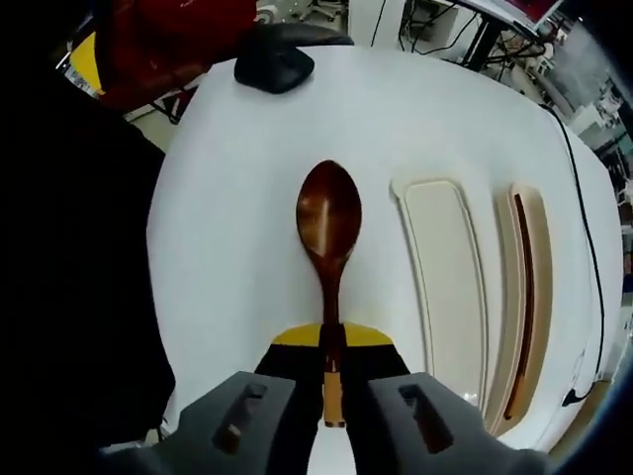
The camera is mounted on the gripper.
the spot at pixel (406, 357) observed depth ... 11.5 cm
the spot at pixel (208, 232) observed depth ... 13.7 cm
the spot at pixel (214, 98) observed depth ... 17.2 cm
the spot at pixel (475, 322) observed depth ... 11.6 cm
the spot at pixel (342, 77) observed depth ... 16.9 cm
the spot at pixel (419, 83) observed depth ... 16.7 cm
